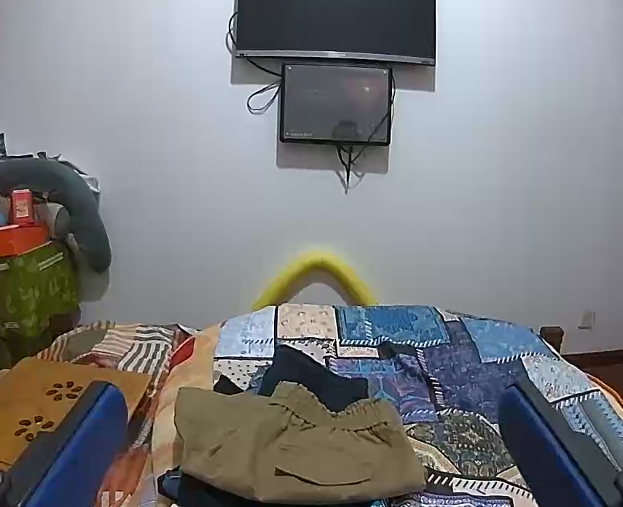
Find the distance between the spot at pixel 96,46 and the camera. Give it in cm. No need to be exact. 152
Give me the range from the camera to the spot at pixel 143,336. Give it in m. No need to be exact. 1.11
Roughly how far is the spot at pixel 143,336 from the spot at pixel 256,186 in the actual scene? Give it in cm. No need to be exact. 76
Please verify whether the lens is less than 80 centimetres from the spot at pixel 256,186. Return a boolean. false
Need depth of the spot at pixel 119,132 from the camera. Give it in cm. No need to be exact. 161
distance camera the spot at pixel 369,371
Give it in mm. 869
